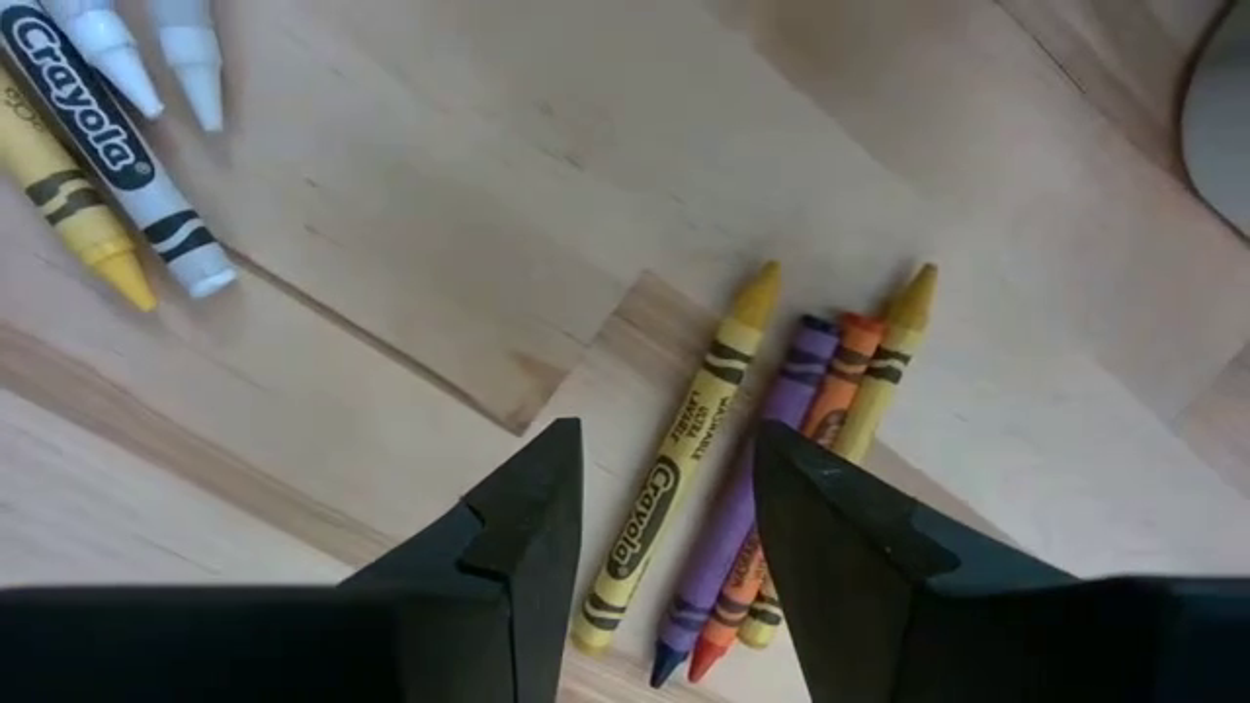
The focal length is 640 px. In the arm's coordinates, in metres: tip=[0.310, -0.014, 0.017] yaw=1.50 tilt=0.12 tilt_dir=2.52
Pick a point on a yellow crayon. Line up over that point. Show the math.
Yellow crayon: at (717, 379)
Spot straight below the gripper: (666, 405)
Gap right in the picture ≈ 0.009 m
Gap up in the picture ≈ 0.008 m
Picture right, in the arm's axes = (cos(yaw), sin(yaw)) = (cos(1.50), sin(1.50)) = (0.071, 0.997)
Picture up, in the arm's axes = (-sin(yaw), cos(yaw)) = (-0.997, 0.071)
Move = gap right × picture right + gap up × picture up = 0.009 × (0.071, 0.997) + 0.008 × (-0.997, 0.071) = (-0.007, 0.010) m
New position = tip + move = (0.310, -0.014) + (-0.007, 0.010) = (0.303, -0.004) m
Length of the move = √((-0.007)² + 0.010²) = 0.012 m
Already lined up (within 0.02 m)? 0.012 < 0.02, so yes
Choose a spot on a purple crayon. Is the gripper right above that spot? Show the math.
Purple crayon: at (813, 344)
Spot straight below the gripper: (666, 405)
Gap right in the picture ≈ 0.029 m
Gap up in the picture ≈ 0.014 m
Picture right, in the arm's axes = (cos(yaw), sin(yaw)) = (cos(1.50), sin(1.50)) = (0.071, 0.997)
Picture up, in the arm's axes = (-sin(yaw), cos(yaw)) = (-0.997, 0.071)
Move = gap right × picture right + gap up × picture up = 0.029 × (0.071, 0.997) + 0.014 × (-0.997, 0.071) = (-0.012, 0.030) m
New position = tip + move = (0.310, -0.014) + (-0.012, 0.030) = (0.298, 0.016) m
Length of the move = √((-0.012)² + 0.030²) = 0.032 m
Lined up (within 0.02 m)? 0.032 ≥ 0.02, so no
